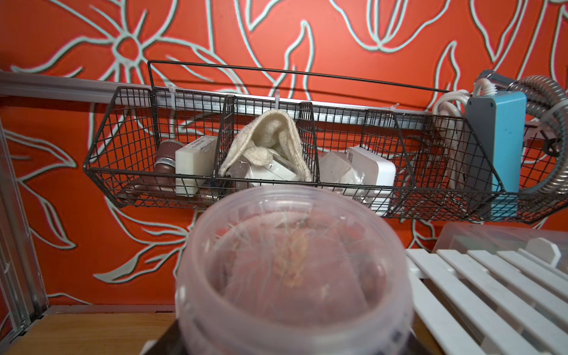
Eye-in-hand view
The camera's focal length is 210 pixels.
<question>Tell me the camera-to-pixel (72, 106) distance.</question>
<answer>roughly 339 millimeters</answer>
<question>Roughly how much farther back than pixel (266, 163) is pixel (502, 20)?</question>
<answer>roughly 120 millimeters</answer>
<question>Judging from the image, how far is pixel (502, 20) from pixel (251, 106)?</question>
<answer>roughly 451 millimeters</answer>
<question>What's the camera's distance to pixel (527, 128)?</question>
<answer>roughly 257 millimeters</answer>
